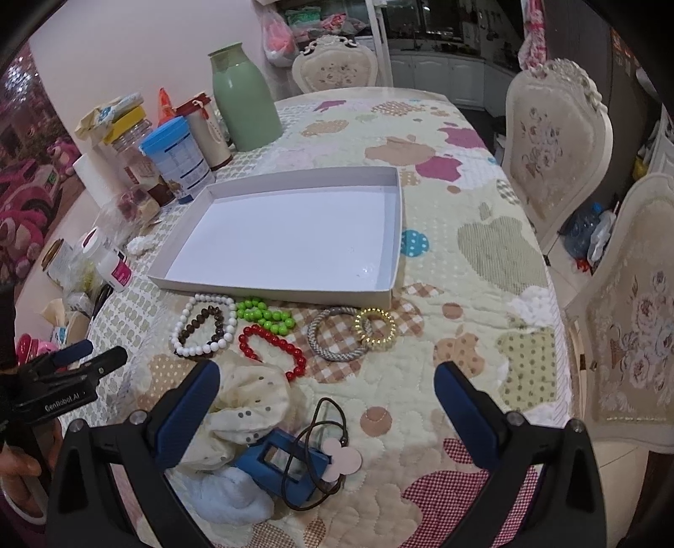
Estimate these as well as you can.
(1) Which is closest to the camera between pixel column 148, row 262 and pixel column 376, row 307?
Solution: pixel column 376, row 307
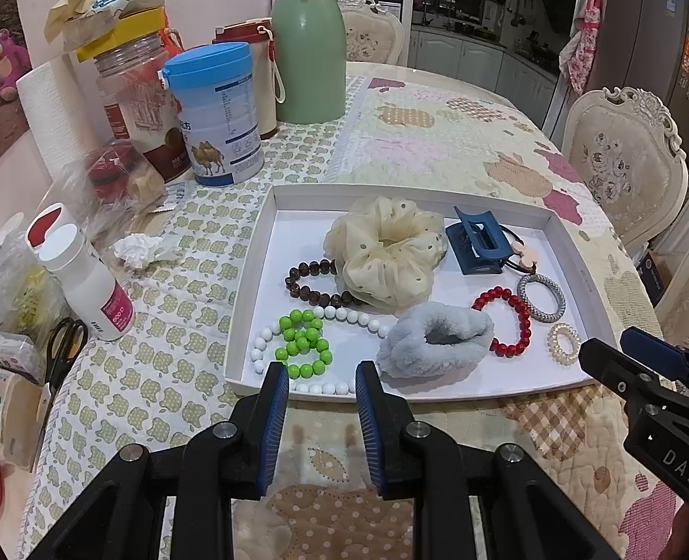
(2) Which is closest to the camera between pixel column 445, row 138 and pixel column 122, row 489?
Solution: pixel column 122, row 489
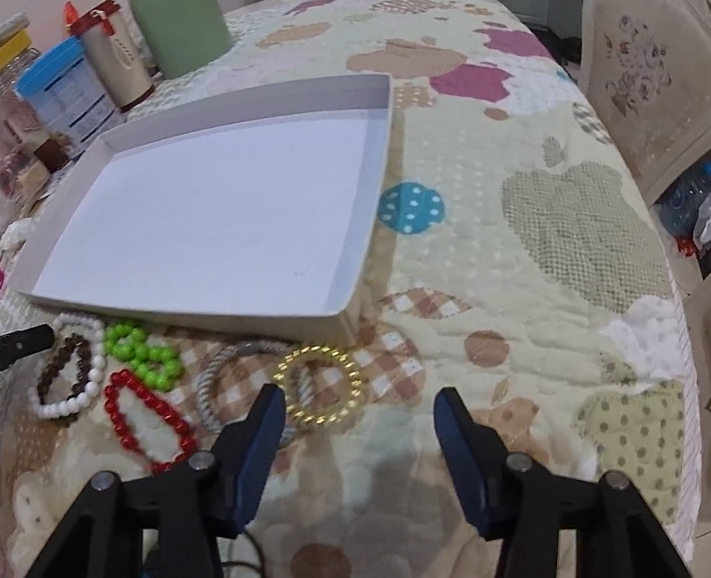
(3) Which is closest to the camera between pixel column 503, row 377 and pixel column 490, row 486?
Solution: pixel column 490, row 486
